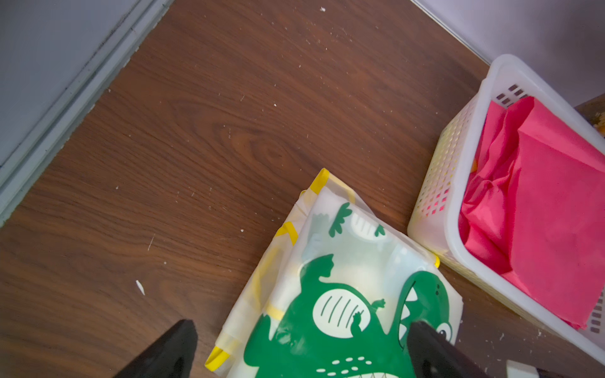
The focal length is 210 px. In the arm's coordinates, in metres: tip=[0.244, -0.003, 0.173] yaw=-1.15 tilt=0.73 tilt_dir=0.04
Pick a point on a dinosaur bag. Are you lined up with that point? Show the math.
Dinosaur bag: pixel (328, 306)
Spot straight below the gripper: (274, 293)
Error right in the image: about 0.043 m
Error up in the image: about -0.010 m
Image right, in the arm's axes = (cos(yaw), sin(yaw)) = (cos(-1.15), sin(-1.15)) = (0.408, -0.913)
Image up, in the arm's axes = (-sin(yaw), cos(yaw)) = (0.913, 0.408)
Move = error right * image right + error up * image up = 0.043 * (0.408, -0.913) + (-0.010) * (0.913, 0.408) = (0.008, -0.043) m
Target = tip + move = (0.244, -0.003) + (0.008, -0.043) = (0.252, -0.046) m
Distance to move = sqrt(0.008^2 + (-0.043)^2) = 0.044 m
Lined up (within 0.02 m)? 0.044 >= 0.02, so no
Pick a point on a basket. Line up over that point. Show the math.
Basket: pixel (511, 82)
Spot straight below the gripper: (274, 293)
Error right in the image: about 0.299 m
Error up in the image: about 0.229 m
Image right, in the arm's axes = (cos(yaw), sin(yaw)) = (cos(-1.15), sin(-1.15)) = (0.408, -0.913)
Image up, in the arm's axes = (-sin(yaw), cos(yaw)) = (0.913, 0.408)
Move = error right * image right + error up * image up = 0.299 * (0.408, -0.913) + 0.229 * (0.913, 0.408) = (0.331, -0.180) m
Target = tip + move = (0.244, -0.003) + (0.331, -0.180) = (0.575, -0.183) m
Distance to move = sqrt(0.331^2 + (-0.180)^2) = 0.377 m
Already lined up (within 0.02 m)? 0.377 >= 0.02, so no
